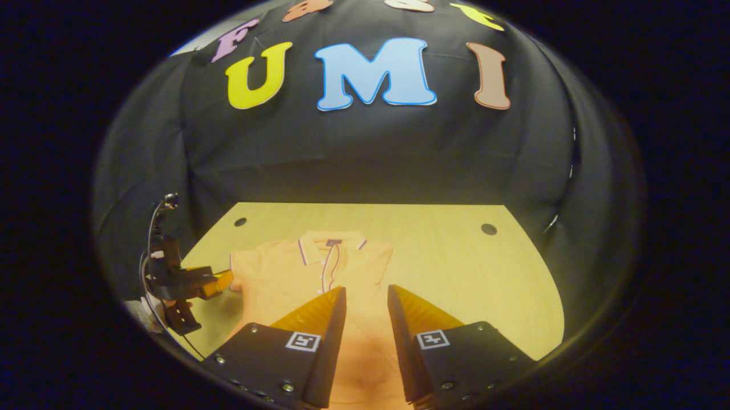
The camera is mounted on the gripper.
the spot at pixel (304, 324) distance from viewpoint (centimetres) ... 8.3
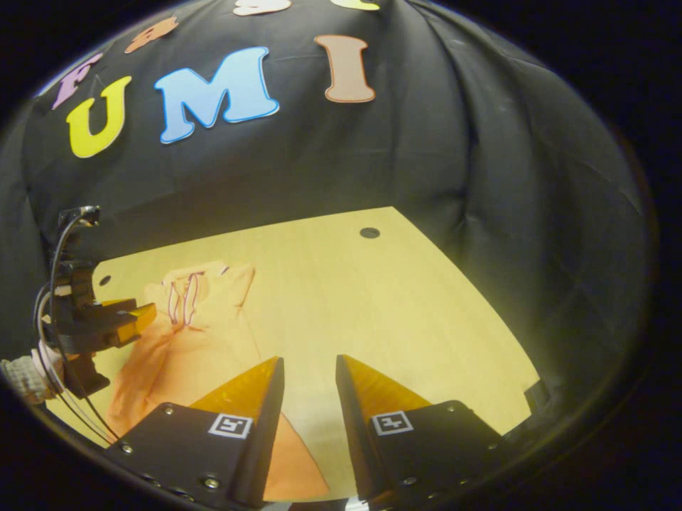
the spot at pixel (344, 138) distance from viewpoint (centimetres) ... 57.9
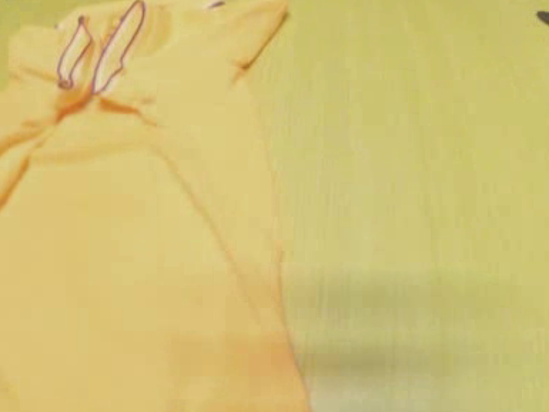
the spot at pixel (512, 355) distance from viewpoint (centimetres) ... 18.5
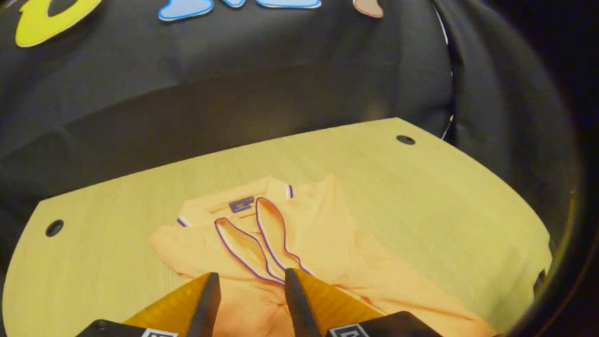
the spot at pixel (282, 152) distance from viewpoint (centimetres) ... 43.2
